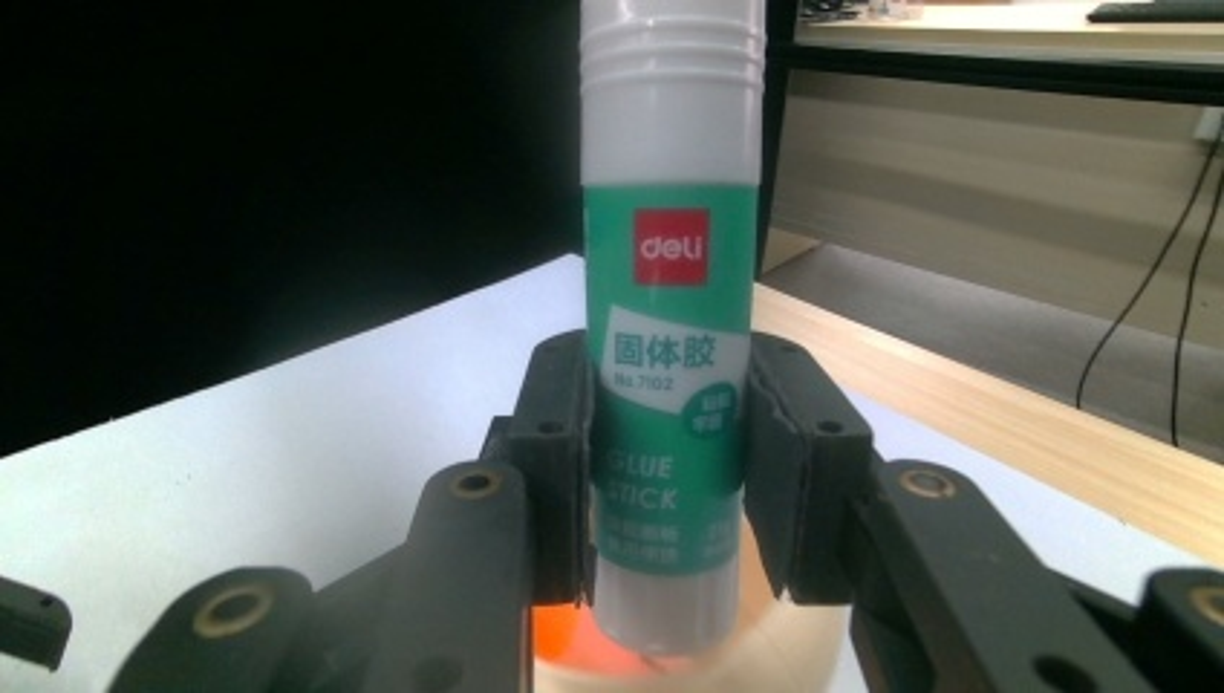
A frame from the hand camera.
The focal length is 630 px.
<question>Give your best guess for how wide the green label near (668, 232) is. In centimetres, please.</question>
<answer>2.1 cm</answer>
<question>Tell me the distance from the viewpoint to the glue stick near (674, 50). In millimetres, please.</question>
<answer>80 mm</answer>
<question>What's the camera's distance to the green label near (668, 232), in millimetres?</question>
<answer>85 mm</answer>
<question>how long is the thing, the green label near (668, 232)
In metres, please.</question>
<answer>0.056 m</answer>
